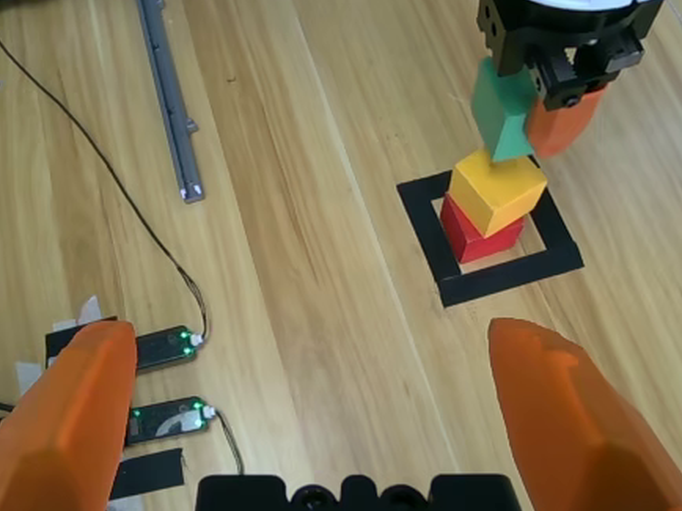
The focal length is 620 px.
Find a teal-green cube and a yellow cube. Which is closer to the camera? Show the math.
Teal-green cube: pixel (503, 98), depth ≈ 31.3 cm
Yellow cube: pixel (494, 192), depth ≈ 36.6 cm
Depths: 31.3 < 36.6
Closer: teal-green cube
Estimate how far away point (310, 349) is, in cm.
43.1
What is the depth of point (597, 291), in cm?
42.0
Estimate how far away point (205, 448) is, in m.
0.418
